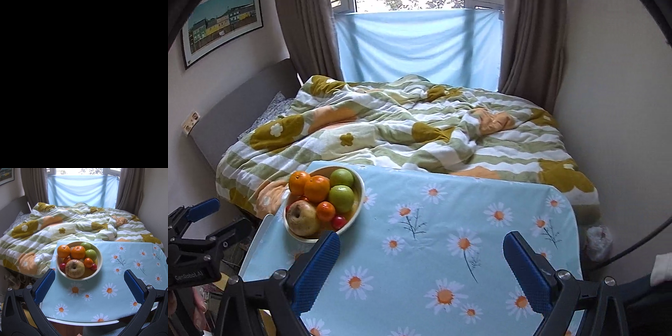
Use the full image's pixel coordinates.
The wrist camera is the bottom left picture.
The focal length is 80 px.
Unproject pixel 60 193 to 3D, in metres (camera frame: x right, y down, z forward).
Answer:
(-0.463, -1.068, 1.199)

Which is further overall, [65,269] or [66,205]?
[66,205]

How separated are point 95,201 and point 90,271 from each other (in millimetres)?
1447

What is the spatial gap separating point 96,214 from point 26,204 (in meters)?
1.32

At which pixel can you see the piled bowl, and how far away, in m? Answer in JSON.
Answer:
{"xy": [100, 260], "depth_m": 0.348}

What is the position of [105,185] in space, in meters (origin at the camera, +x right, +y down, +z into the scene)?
(0.358, -1.182, 1.072)

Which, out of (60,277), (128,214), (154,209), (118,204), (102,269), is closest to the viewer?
(60,277)

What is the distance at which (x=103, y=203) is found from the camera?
4.440ft

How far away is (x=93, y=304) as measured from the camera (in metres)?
0.26

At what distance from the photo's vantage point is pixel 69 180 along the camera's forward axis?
3.300 ft

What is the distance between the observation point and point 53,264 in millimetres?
362

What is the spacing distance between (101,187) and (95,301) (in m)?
1.60

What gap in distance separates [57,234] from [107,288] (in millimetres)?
647

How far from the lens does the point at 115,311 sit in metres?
0.23

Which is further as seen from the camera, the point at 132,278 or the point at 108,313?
the point at 108,313

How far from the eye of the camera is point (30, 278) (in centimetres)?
73.7

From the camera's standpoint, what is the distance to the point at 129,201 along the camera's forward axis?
1.12m

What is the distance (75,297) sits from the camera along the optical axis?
10.76 inches
